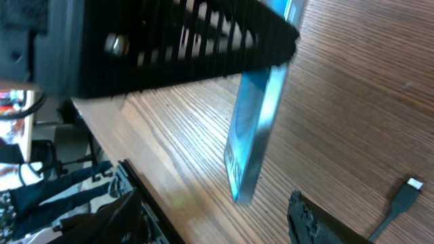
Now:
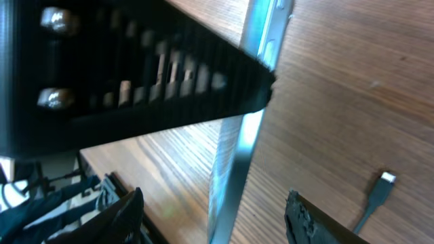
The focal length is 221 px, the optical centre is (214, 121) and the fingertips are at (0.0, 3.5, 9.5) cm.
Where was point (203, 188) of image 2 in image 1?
[216, 181]
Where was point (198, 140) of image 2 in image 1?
[213, 133]
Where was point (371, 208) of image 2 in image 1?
[392, 214]
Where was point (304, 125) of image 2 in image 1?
[325, 124]
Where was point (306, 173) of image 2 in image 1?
[324, 173]
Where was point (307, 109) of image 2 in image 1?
[330, 106]
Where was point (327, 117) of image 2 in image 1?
[352, 117]
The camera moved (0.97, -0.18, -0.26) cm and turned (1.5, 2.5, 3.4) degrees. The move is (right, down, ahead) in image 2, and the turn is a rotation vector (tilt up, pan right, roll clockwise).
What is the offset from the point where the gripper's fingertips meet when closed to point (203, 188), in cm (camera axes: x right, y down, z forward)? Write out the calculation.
Match in image 1: (216, 181)
Lens distortion: small
With the camera's turn undone = (216, 181) rotated by (-1.5, -2.5, -3.4) degrees = (210, 187)
Shift in x = 210 - 203 = 7 px, too small to triangulate
Estimated depth ≈ 32.1 cm
Right of the camera = (x - centre x) · depth / focal length = (203 - 214) · 32.1 / 221 = -1.6 cm
Down from the camera = (y - centre y) · depth / focal length = (188 - 121) · 32.1 / 221 = 9.7 cm
Offset = (right, down, depth) - fingertips = (-1.6, 9.7, 32.1) - (0.0, 3.5, 9.5) = (-1.6, 6.2, 22.6) cm
Would the fingertips close on that exact spot? no
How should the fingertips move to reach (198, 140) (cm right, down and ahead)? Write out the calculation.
Match in image 1: (213, 133)
Lens distortion: small
With the camera's turn undone = (213, 133) rotated by (-1.5, -2.5, -3.4) degrees = (204, 139)
Shift in x = 204 - 198 = 6 px, too small to triangulate
Estimated depth ≈ 31.9 cm
Right of the camera = (x - centre x) · depth / focal length = (198 - 214) · 31.9 / 221 = -2.3 cm
Down from the camera = (y - centre y) · depth / focal length = (140 - 121) · 31.9 / 221 = 2.7 cm
Offset = (right, down, depth) - fingertips = (-2.3, 2.7, 31.9) - (0.0, 3.5, 9.5) = (-2.3, -0.8, 22.4) cm
Would the fingertips close on that exact spot? no
